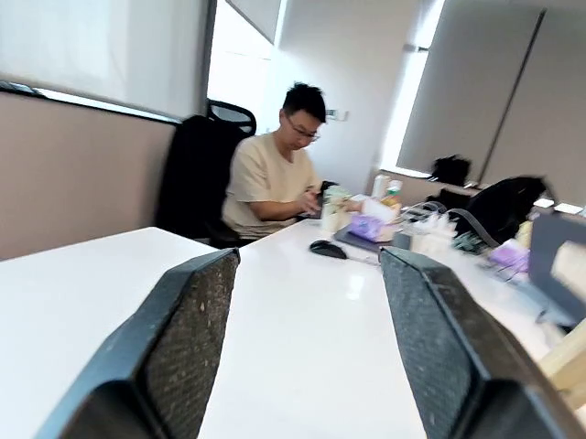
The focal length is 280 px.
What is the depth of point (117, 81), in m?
1.229
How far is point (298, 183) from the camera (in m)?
1.141
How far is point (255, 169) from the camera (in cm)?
105.3
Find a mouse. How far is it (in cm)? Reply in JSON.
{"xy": [322, 247], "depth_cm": 71.9}
